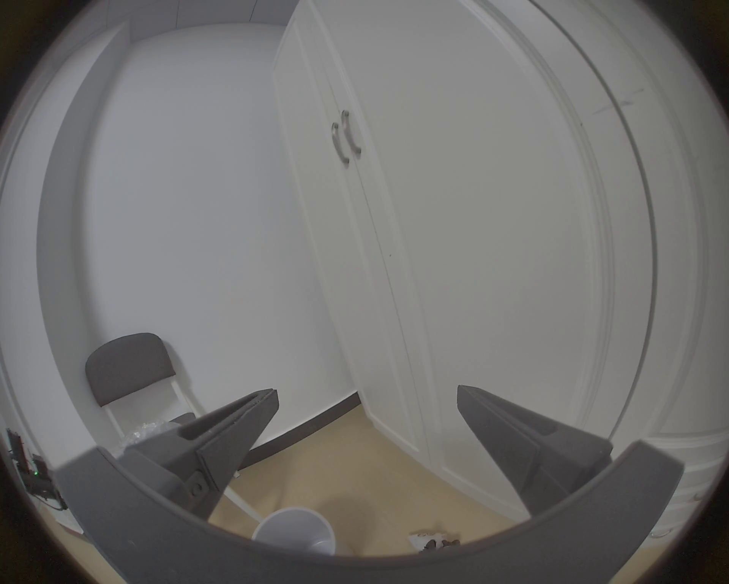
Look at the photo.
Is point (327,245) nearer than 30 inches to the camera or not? Yes
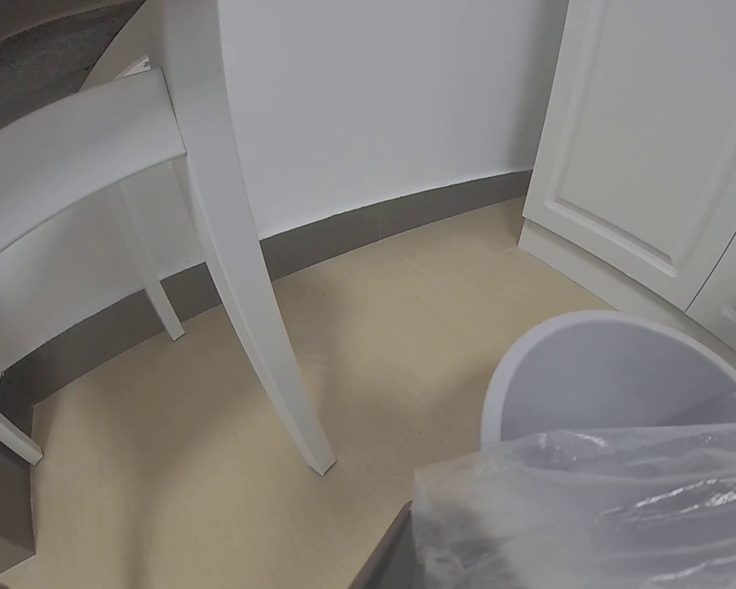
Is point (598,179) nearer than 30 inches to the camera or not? Yes
